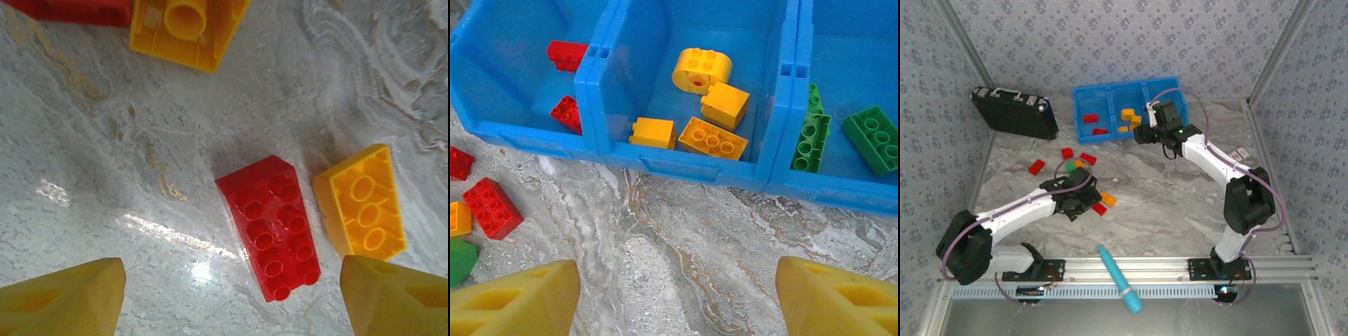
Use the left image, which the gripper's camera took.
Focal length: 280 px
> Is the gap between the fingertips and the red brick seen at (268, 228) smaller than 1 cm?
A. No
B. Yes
A
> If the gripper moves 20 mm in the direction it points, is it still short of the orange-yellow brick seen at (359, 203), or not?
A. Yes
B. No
A
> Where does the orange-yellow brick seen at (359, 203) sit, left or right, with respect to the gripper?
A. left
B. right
B
